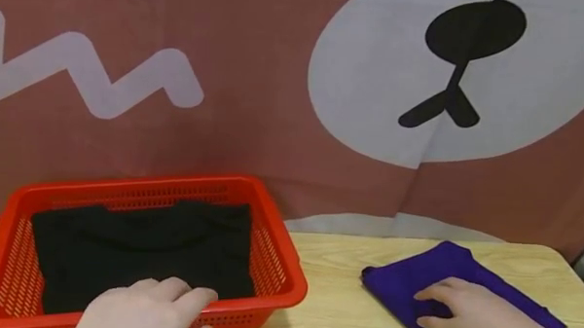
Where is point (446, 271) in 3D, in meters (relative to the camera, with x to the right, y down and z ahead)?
(0.214, 0.168, 0.676)

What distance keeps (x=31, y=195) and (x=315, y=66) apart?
401 millimetres

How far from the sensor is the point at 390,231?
0.74m

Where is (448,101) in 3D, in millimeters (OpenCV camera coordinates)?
(181, -79, 605)

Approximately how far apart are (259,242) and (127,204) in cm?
19.6

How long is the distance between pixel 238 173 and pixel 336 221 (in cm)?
18.3

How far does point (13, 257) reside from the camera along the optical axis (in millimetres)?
494

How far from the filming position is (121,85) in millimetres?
553

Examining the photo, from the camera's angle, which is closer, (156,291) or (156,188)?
(156,291)

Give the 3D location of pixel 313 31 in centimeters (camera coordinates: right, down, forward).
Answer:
(2.0, -15.9, 54.6)

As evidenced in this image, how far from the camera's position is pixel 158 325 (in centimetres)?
30.5

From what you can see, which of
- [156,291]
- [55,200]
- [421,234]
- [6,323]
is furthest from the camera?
[421,234]

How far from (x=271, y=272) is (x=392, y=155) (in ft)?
0.77

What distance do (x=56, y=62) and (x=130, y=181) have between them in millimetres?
188

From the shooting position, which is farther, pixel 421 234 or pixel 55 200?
pixel 421 234

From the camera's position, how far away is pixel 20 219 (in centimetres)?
54.3

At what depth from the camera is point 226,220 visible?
64.6 centimetres

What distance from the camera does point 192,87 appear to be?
1.864 feet

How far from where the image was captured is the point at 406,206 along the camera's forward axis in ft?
2.33

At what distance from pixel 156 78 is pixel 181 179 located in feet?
0.51

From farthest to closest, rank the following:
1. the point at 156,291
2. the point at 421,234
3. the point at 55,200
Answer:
the point at 421,234, the point at 55,200, the point at 156,291

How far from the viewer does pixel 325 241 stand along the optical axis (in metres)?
0.73
